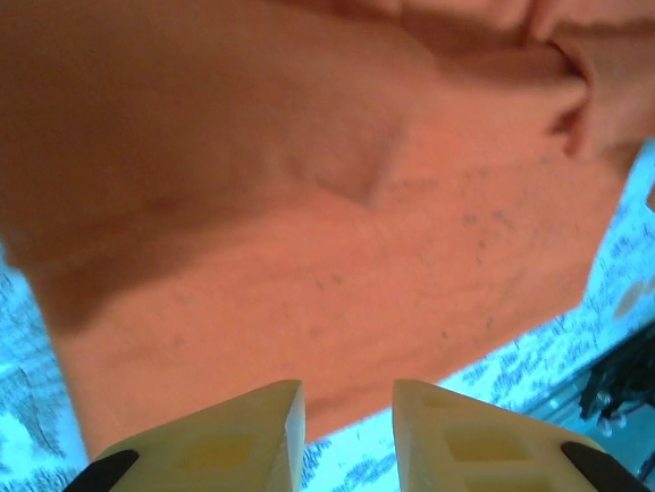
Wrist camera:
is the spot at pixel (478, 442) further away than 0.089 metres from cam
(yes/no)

No

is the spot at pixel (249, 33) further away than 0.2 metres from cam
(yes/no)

No

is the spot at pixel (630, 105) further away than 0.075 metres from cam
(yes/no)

Yes

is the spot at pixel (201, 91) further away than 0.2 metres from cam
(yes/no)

No

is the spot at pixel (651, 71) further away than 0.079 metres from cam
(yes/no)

Yes

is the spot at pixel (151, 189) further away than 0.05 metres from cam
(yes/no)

Yes

